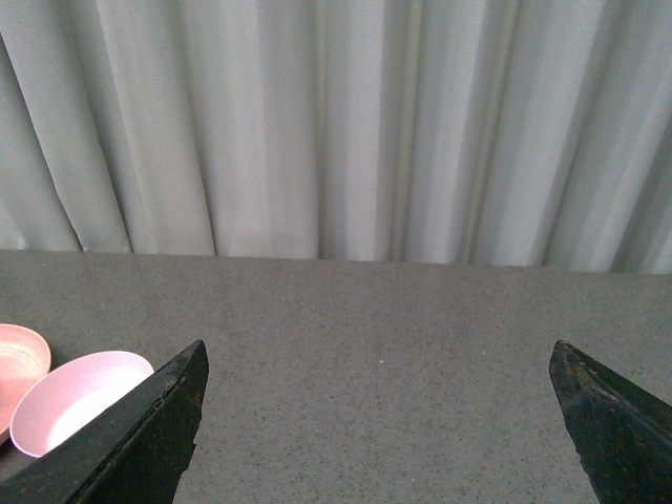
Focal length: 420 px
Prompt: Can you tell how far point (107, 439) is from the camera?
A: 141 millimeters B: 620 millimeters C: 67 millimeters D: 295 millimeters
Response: C: 67 millimeters

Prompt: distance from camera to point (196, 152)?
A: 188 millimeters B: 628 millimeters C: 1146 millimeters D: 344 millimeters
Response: B: 628 millimeters

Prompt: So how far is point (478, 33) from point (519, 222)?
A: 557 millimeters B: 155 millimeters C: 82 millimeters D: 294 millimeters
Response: D: 294 millimeters

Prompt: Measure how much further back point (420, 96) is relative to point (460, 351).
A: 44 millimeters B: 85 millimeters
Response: B: 85 millimeters

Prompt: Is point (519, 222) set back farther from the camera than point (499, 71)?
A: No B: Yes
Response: B: Yes

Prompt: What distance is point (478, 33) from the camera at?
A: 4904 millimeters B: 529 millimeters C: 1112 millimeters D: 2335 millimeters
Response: B: 529 millimeters

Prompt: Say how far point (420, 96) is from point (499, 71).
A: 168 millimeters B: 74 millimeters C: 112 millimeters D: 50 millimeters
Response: C: 112 millimeters

